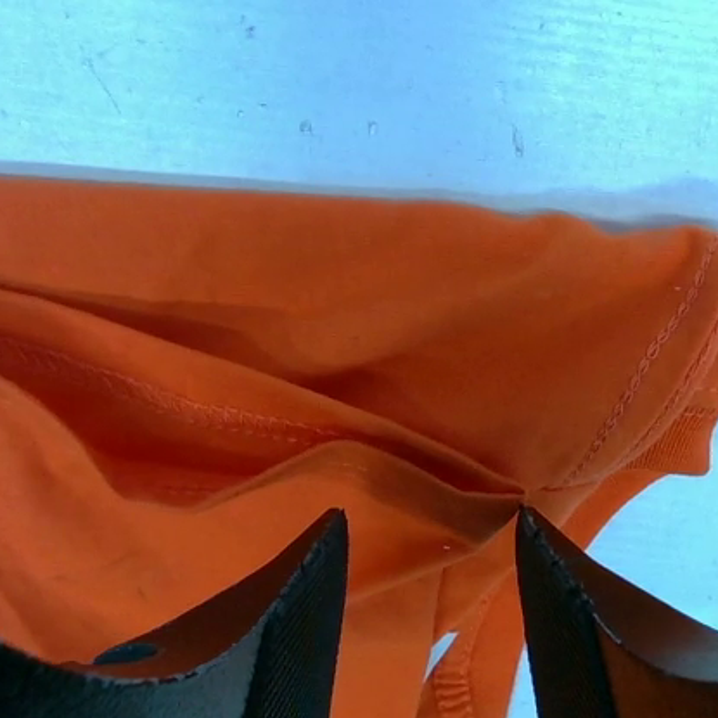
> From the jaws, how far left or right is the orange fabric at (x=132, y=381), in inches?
2.8 left
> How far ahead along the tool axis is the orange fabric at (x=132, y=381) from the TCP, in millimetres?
29
